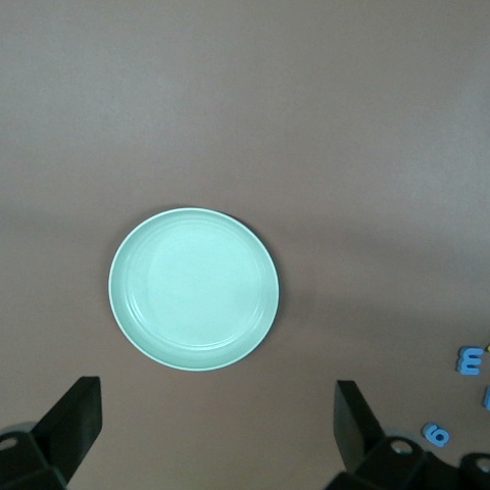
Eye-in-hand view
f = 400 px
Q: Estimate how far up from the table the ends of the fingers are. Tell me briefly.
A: The tips are 31.8 centimeters up.
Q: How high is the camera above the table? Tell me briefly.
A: It's 46.4 centimeters up.
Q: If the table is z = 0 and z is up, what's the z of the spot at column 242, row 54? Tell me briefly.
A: Its height is 0.0 centimeters.
